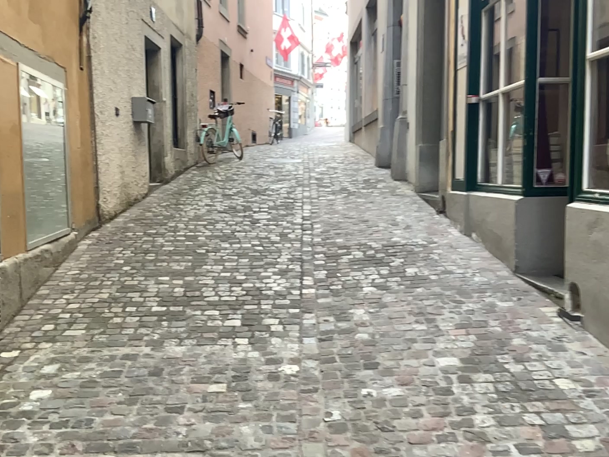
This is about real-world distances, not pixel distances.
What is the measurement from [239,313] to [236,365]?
0.78 metres

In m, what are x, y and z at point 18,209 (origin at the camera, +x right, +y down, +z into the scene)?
(-1.82, -0.12, 4.39)

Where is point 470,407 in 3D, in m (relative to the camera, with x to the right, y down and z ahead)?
(0.70, 0.75, 2.92)

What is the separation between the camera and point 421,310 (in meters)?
4.19

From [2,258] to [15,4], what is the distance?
5.51 feet

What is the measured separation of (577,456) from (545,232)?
2287mm

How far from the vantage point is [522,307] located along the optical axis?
415 cm

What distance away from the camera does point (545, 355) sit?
341 centimetres

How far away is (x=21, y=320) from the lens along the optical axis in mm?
4198

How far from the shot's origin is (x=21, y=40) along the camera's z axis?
4.58m

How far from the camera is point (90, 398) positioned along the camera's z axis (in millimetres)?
3137

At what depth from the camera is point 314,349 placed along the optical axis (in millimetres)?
3649

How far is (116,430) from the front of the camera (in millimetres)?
2840

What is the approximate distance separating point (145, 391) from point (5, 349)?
3.40 feet

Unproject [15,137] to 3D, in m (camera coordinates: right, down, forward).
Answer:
(-1.84, -0.58, 4.37)

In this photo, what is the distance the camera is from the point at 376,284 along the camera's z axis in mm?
4760
